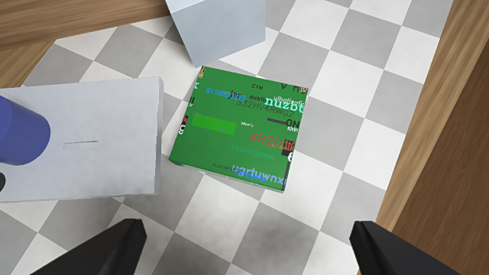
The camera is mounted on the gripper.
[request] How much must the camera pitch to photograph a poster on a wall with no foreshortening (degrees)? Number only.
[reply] 73
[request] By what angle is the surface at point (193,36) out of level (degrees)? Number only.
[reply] 90
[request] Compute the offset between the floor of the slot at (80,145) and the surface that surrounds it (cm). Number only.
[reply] 0.3
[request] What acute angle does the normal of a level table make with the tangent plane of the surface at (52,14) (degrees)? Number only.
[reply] 90
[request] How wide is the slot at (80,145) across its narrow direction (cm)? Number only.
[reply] 0.7
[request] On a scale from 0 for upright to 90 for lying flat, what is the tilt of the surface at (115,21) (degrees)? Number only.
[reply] 0
